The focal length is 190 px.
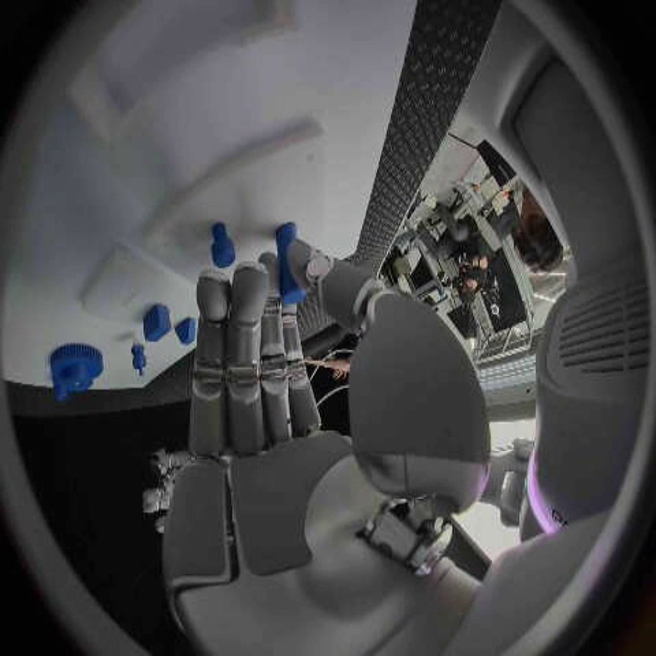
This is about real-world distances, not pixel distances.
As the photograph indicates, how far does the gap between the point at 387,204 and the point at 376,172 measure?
0.06 m

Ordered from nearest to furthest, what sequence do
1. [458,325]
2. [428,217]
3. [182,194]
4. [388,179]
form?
[182,194]
[388,179]
[428,217]
[458,325]

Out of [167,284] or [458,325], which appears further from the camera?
[458,325]

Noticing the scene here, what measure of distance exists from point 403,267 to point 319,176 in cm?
142.8

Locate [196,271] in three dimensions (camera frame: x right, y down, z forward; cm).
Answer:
(-9.4, -3.3, 11.5)

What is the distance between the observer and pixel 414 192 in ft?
0.60

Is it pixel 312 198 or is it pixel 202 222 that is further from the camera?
pixel 312 198

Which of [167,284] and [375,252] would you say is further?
[375,252]

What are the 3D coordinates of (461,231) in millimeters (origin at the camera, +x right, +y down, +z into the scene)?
(1663, -922, 1732)

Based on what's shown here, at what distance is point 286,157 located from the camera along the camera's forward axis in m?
0.08

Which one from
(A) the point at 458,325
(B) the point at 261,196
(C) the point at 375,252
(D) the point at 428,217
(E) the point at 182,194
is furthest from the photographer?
(A) the point at 458,325

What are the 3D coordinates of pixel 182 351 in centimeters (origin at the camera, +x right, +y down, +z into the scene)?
(-19.6, 2.8, 21.1)

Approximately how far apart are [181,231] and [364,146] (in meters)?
0.12

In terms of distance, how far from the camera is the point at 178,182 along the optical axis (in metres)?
0.06

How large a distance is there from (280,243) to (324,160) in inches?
2.09

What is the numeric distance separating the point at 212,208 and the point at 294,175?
0.164 ft

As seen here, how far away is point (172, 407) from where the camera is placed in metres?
0.38

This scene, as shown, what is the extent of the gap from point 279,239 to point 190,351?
214 millimetres

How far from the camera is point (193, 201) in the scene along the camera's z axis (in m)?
0.07

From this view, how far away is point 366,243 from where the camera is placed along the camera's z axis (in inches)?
9.75

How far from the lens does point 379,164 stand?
12.6cm

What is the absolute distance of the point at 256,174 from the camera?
0.269ft

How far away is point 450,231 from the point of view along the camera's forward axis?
1.84 metres
